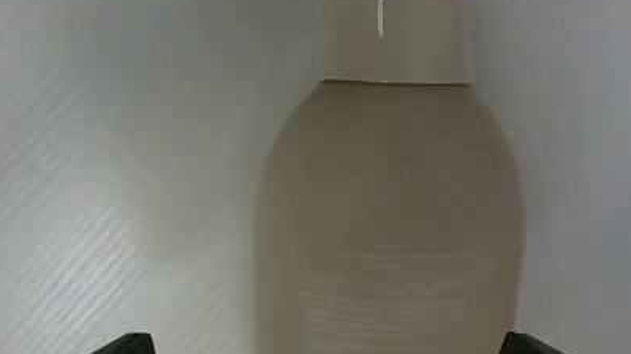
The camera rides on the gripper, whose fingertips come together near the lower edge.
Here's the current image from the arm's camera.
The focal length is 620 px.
Along the approach vector, what's the offset from the TCP to the beige pump?
(A) 2 centimeters
(B) 4 centimeters
Answer: B
Find the left/right offset of the beige pump relative to the tips of the gripper. (Unit: cm)
Answer: Right by 2 centimeters.
